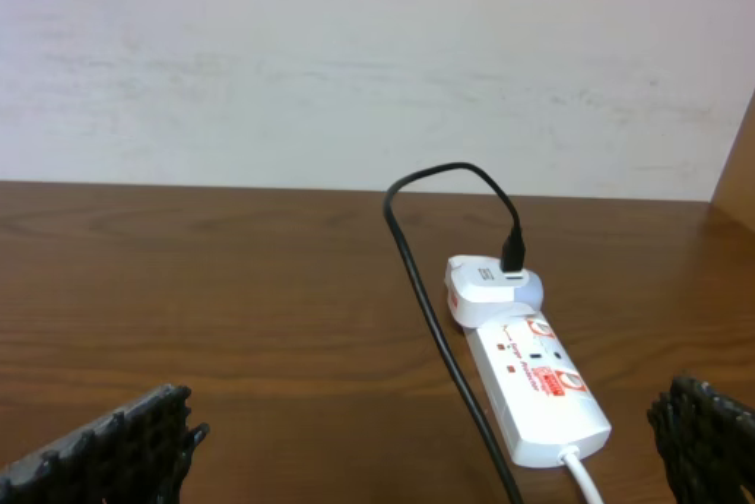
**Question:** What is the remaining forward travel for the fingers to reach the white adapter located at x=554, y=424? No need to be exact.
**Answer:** roughly 0.14 meters

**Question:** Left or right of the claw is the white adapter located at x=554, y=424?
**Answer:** right

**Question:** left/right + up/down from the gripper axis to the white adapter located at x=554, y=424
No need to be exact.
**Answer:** 0.08 meters to the right, 0.14 meters down

